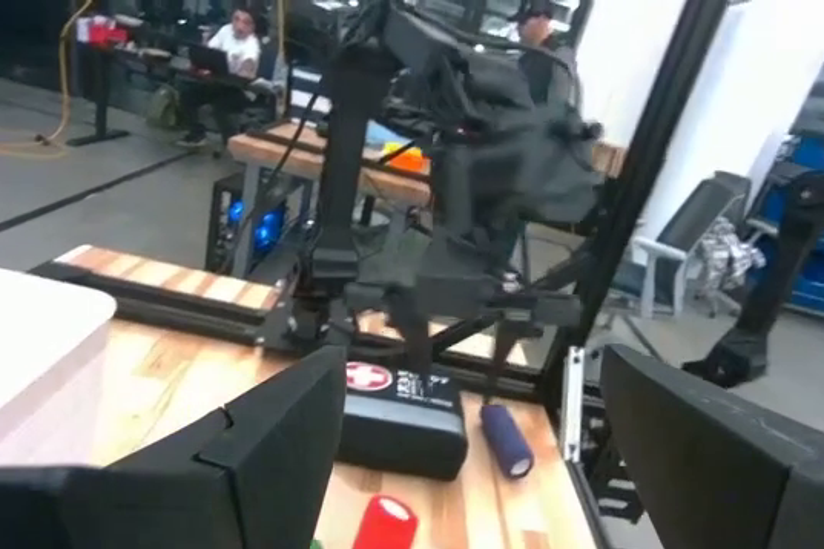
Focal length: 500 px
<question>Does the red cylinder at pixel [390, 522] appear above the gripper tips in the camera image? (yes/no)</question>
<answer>No</answer>
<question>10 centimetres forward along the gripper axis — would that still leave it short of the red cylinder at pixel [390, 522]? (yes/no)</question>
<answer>Yes</answer>
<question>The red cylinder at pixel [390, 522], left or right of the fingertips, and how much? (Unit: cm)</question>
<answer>left by 4.5</answer>
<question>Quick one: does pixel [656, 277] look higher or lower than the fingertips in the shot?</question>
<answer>Higher</answer>
